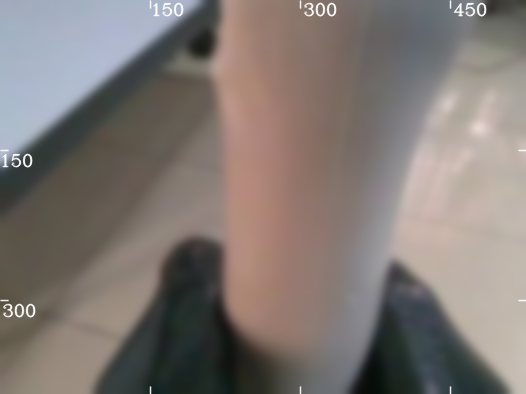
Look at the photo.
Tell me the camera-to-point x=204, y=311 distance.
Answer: 64 mm
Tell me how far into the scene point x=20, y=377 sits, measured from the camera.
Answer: 797 mm
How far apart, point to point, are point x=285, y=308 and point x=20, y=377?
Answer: 865 mm
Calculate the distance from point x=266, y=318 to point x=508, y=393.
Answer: 28 mm
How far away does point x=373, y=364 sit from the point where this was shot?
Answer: 64 mm
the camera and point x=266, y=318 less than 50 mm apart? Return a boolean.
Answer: false
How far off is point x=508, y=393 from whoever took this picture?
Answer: 61 mm
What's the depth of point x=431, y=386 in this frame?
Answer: 57 mm
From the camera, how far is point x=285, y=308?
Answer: 61 mm
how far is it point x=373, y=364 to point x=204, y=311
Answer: 21 mm
